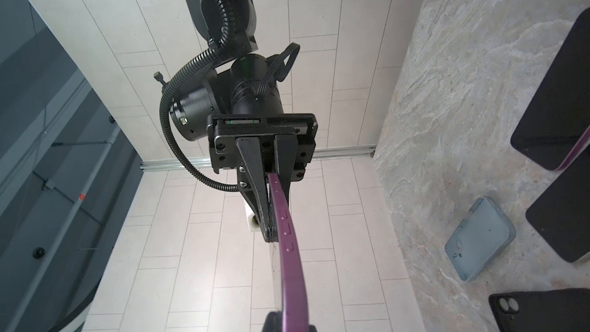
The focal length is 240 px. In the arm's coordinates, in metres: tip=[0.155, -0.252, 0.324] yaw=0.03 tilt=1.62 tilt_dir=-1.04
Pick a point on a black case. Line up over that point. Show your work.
Black case: at (562, 328)
Where the gripper would land: right of the image
Gap right in the image ≈ 0.243 m, ignoring height (the point only appears left of the landing spot because of the viewpoint)
Gap up in the image ≈ -0.018 m
Image right, in the arm's axes = (cos(yaw), sin(yaw)) = (cos(0.03), sin(0.03)) = (1.000, 0.030)
Image up, in the arm's axes = (-sin(yaw), cos(yaw)) = (-0.030, 1.000)
Move = gap right * image right + gap up * image up = 0.243 * (1.000, 0.030) + (-0.018) * (-0.030, 1.000) = (0.244, -0.011) m
Goal = tip + move = (0.155, -0.252) + (0.244, -0.011) = (0.399, -0.263) m
Length of the move = sqrt(0.244^2 + (-0.011)^2) = 0.244 m
Lined up to begin with (within 0.02 m)? 0.244 >= 0.02, so no
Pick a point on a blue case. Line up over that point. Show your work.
Blue case: at (485, 231)
Where the gripper would land: right of the image
Gap right in the image ≈ 0.281 m, ignoring height (the point only appears left of the landing spot because of the viewpoint)
Gap up in the image ≈ -0.150 m
Image right, in the arm's axes = (cos(yaw), sin(yaw)) = (cos(0.03), sin(0.03)) = (1.000, 0.030)
Image up, in the arm's axes = (-sin(yaw), cos(yaw)) = (-0.030, 1.000)
Move = gap right * image right + gap up * image up = 0.281 * (1.000, 0.030) + (-0.150) * (-0.030, 1.000) = (0.286, -0.142) m
Goal = tip + move = (0.155, -0.252) + (0.286, -0.142) = (0.441, -0.394) m
Length of the move = sqrt(0.286^2 + (-0.142)^2) = 0.319 m
Lined up to begin with (within 0.02 m)? 0.319 >= 0.02, so no
